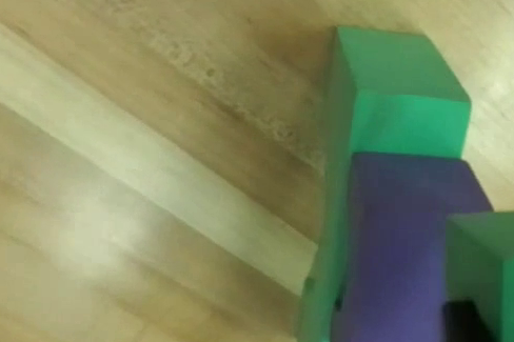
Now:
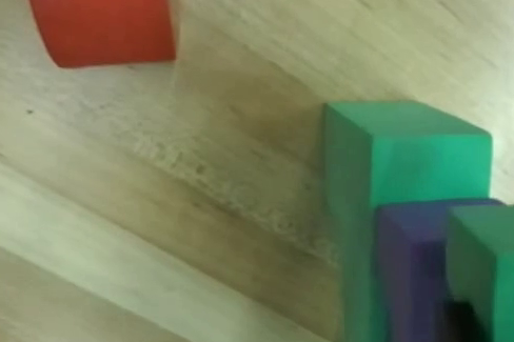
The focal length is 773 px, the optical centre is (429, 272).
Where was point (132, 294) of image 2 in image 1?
[138, 175]
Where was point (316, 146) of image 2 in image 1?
[322, 65]
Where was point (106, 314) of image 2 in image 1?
[113, 189]
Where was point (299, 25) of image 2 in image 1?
out of view
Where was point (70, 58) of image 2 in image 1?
out of view
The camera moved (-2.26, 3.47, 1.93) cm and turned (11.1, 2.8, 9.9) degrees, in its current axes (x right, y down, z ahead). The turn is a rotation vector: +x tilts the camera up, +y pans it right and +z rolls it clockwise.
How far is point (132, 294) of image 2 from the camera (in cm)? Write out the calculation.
Match in image 1: (138, 175)
Lens distortion: small
Corrected for the turn = (138, 175) rotated by (-11.1, -2.8, -9.9) degrees = (94, 380)
Disparity in y = 380 − 294 = 86 px
Pixels from centre = 380 − 272 = 108 px
Depth = (focal length × move down − pixels from centre × move ahead) / disparity = (773 × 3.47 − 108 × 1.93) / 86 = (2682.31 − 208.44) / 86 = 2473.87 / 86 = 28.8 cm
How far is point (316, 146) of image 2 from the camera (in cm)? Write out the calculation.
Match in image 1: (322, 65)
Lens distortion: small
Corrected for the turn = (322, 65) rotated by (-11.1, -2.8, -9.9) degrees = (266, 242)
Disparity in y = 242 − 146 = 96 px
Pixels from centre = 242 − 272 = -30 px
Depth = (focal length × move down − pixels from centre × move ahead) / disparity = (773 × 3.47 − (-30) × 1.93) / 96 = (2682.31 − (-57.9)) / 96 = 2740.21 / 96 = 28.5 cm
